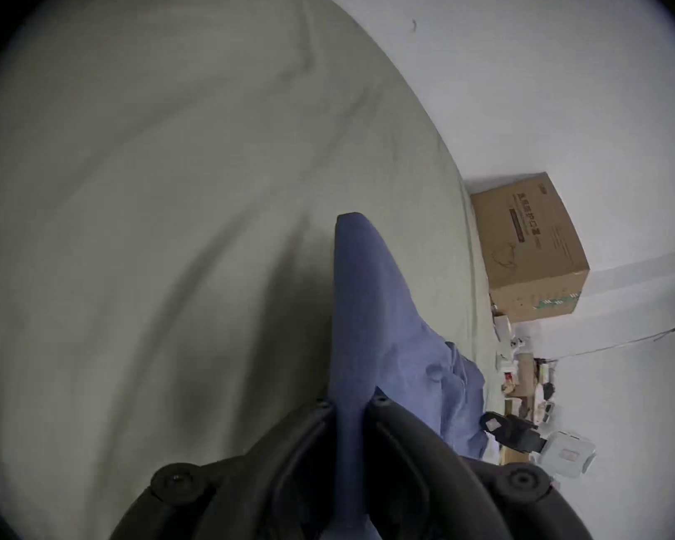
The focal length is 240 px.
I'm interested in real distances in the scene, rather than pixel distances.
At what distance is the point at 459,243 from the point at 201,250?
59.2 cm

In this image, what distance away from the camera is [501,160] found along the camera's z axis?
36.54 inches

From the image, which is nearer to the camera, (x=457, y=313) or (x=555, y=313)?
(x=457, y=313)

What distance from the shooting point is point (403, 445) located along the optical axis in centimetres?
5.7

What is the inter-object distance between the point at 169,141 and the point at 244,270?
0.304 feet

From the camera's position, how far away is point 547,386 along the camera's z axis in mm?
1419

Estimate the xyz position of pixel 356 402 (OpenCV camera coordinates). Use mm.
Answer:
(8, 56, 90)

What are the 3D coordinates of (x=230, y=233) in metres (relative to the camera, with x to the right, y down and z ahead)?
(-0.061, -0.022, 0.126)

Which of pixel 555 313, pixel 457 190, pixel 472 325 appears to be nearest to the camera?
pixel 472 325

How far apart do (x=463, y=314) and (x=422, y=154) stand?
38.7 cm

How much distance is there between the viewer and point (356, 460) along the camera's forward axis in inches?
2.89

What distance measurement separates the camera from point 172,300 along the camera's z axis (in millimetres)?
95

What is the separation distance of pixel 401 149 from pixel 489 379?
73.2cm

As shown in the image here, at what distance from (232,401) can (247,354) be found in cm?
2.7

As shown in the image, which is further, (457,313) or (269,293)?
(457,313)

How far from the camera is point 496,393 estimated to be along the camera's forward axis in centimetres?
71.7

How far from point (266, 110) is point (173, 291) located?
6.31 inches

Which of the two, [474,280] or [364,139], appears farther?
[474,280]

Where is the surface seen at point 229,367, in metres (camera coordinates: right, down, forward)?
(-0.056, 0.049, 0.107)

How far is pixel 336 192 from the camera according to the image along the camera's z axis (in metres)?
0.209

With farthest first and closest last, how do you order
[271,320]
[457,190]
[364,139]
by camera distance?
[457,190], [364,139], [271,320]

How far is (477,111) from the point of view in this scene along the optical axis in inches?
29.91

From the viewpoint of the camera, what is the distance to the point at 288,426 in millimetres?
70
